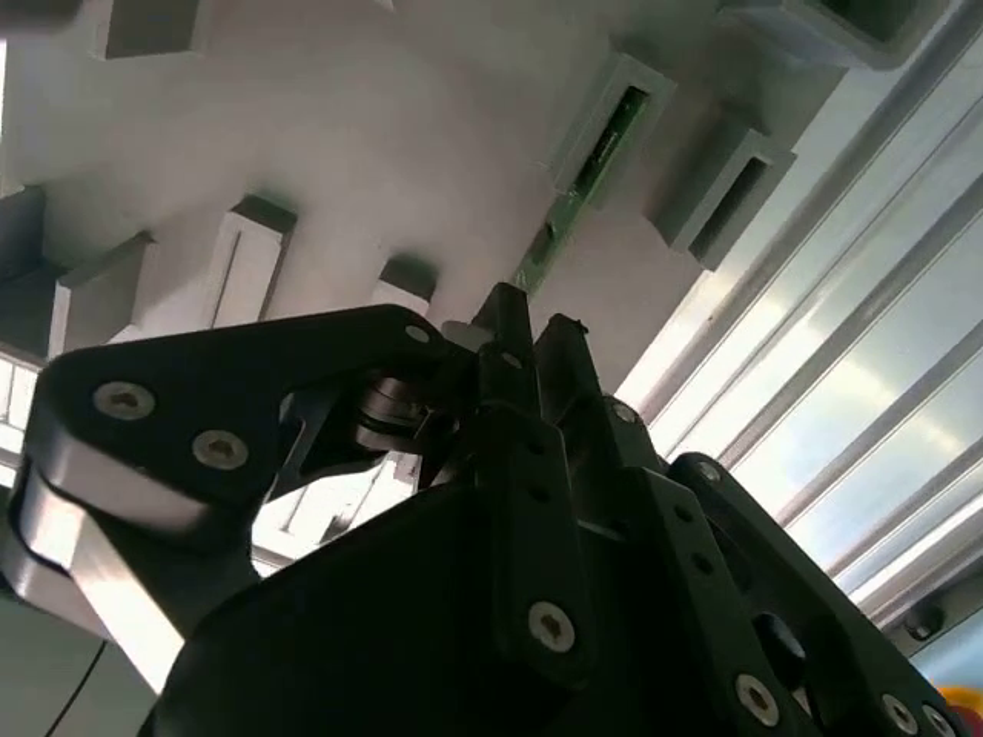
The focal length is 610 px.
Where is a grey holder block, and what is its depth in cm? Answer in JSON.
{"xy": [739, 168], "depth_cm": 15.2}
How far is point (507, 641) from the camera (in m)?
0.061
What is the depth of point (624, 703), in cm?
6.8
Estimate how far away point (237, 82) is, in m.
0.166
